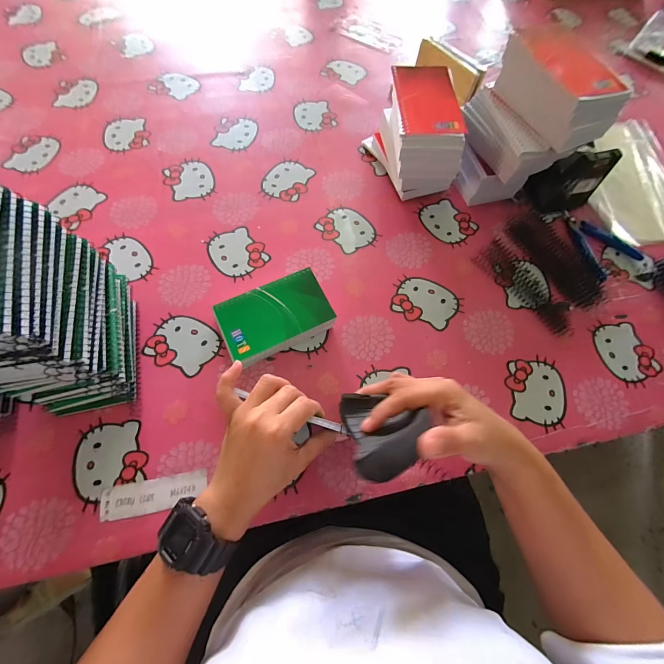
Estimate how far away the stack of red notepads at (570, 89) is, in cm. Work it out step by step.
Opposite edges: (509, 36), (606, 132)
Real span ≈ 17.0 cm
Span in pixels = √((606 − 509)² + (132 − 36)²) = 136 px
Focal length ≈ 320 px
Distance from the camera = focal length × real span ÷ span in pixels = 320 × 17.0 ÷ 136 = 40.0 cm
